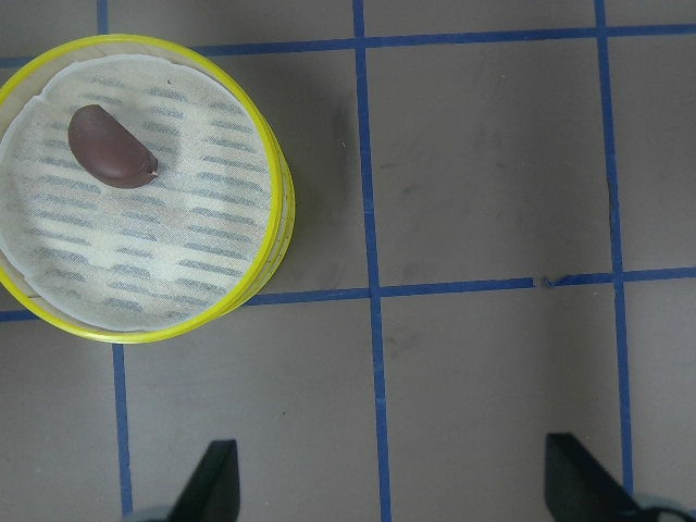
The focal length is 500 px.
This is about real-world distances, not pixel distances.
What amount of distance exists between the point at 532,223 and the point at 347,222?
7.02 inches

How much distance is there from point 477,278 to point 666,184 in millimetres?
207

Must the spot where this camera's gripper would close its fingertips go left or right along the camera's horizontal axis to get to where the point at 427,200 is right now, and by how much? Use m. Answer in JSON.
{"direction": "right", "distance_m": 0.059}

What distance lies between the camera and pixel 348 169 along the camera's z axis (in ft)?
1.569

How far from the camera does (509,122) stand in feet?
1.585

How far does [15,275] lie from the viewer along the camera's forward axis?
0.361m

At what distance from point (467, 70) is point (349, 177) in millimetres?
153

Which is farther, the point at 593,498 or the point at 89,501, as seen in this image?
the point at 89,501

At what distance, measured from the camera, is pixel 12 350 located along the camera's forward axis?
0.468 metres

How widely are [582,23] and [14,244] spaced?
0.533 metres

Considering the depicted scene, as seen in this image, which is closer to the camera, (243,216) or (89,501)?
(243,216)

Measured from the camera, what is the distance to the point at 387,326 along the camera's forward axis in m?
0.480

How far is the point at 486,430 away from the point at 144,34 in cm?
49.7

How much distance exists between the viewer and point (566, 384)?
1.595 feet

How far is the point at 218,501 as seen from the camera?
0.403ft

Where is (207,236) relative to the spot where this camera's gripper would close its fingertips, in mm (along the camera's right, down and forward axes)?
(-124, -76, 227)

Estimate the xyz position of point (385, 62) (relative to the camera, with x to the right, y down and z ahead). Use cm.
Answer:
(2.9, -18.6, 47.9)

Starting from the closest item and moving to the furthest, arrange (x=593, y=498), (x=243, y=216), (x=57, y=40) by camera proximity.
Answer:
(x=593, y=498) → (x=243, y=216) → (x=57, y=40)

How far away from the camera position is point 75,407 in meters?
0.470

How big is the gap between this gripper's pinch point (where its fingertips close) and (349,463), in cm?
34.7

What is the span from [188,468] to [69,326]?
20.0 cm

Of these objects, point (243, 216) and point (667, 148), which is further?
point (667, 148)

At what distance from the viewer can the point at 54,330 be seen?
46.9 cm

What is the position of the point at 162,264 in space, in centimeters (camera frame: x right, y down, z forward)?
(-14.8, 0.5, 38.6)

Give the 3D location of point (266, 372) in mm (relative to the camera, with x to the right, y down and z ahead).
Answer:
(-83, 109, 476)

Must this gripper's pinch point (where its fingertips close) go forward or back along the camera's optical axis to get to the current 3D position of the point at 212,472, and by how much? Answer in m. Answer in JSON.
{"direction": "back", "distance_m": 0.036}

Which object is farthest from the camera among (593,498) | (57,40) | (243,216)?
(57,40)
